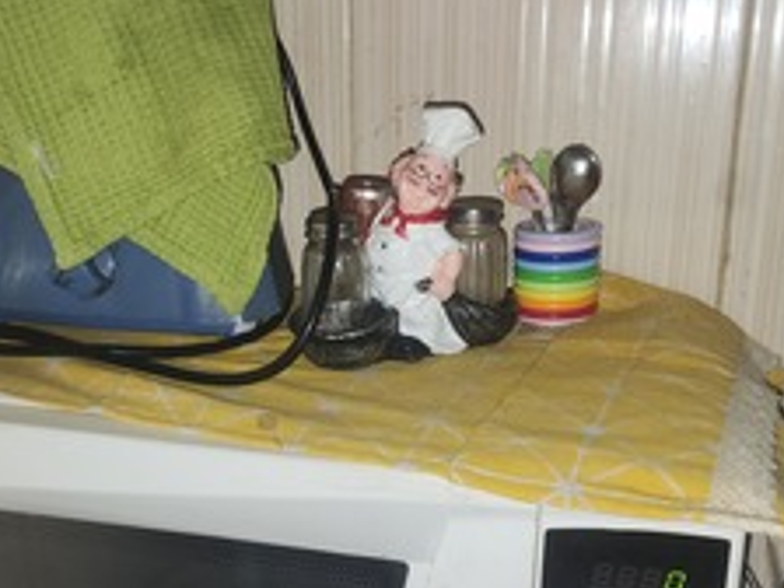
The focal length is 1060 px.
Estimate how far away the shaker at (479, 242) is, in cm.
63.0
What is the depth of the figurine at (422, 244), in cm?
61.0
